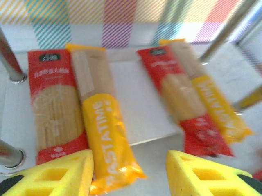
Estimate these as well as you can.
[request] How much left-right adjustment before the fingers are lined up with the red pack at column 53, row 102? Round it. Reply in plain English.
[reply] From here, 0.12 m to the left.
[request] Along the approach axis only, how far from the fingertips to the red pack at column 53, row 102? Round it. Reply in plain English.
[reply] 0.17 m ahead.
